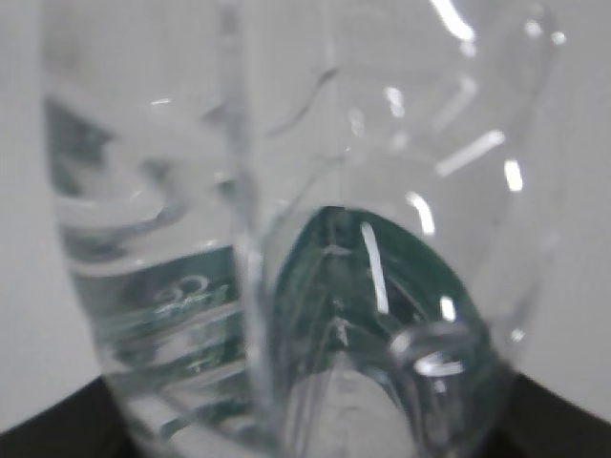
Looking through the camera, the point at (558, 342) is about 10.4 in away.
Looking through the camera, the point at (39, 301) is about 12.1 in away.
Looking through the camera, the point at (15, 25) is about 11.1 in away.
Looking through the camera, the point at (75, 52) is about 12.3 in away.
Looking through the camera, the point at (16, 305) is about 11.3 in away.
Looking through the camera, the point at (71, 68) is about 12.3 in away.
